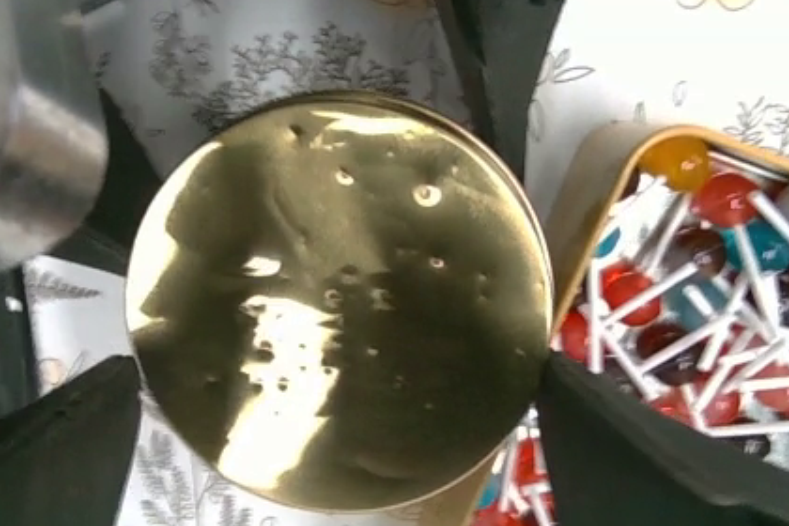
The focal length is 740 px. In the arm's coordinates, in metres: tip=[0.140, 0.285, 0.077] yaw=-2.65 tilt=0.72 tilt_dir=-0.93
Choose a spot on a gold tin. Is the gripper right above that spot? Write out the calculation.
Gold tin: pixel (609, 154)
Going straight down, the gripper lands at: (337, 371)
Error right in the image ~ 0.056 m
Error up in the image ~ 0.044 m
Image right, in the arm's axes = (cos(yaw), sin(yaw)) = (cos(-2.65), sin(-2.65)) = (-0.882, -0.472)
Image up, in the arm's axes = (-sin(yaw), cos(yaw)) = (0.472, -0.882)
Move = error right * image right + error up * image up = 0.056 * (-0.882, -0.472) + 0.044 * (0.472, -0.882) = (-0.029, -0.065) m
Goal = tip + move = (0.140, 0.285) + (-0.029, -0.065) = (0.111, 0.220) m
Distance to move = sqrt((-0.029)**2 + (-0.065)**2) = 0.071 m
Lined up (within 0.02 m)? 0.071 >= 0.02, so no
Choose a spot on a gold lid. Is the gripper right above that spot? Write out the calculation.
Gold lid: pixel (340, 278)
Going straight down, the gripper lands at: (337, 371)
Error right in the image ~ 0.002 m
Error up in the image ~ 0.021 m
Image right, in the arm's axes = (cos(yaw), sin(yaw)) = (cos(-2.65), sin(-2.65)) = (-0.882, -0.472)
Image up, in the arm's axes = (-sin(yaw), cos(yaw)) = (0.472, -0.882)
Move = error right * image right + error up * image up = 0.002 * (-0.882, -0.472) + 0.021 * (0.472, -0.882) = (0.008, -0.019) m
Goal = tip + move = (0.140, 0.285) + (0.008, -0.019) = (0.148, 0.266) m
Distance to move = sqrt(0.008**2 + (-0.019)**2) = 0.021 m
Lined up (within 0.02 m)? 0.021 >= 0.02, so no
